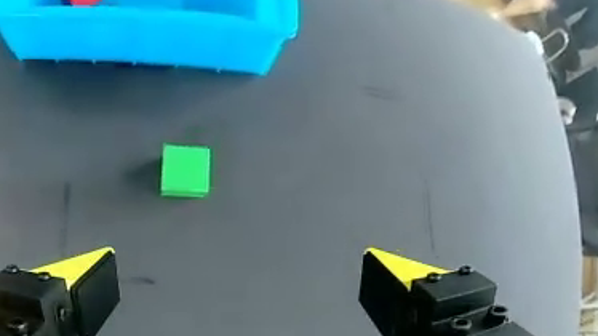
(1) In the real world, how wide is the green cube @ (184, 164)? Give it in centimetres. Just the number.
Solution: 3.1
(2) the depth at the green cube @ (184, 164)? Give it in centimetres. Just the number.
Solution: 21.3
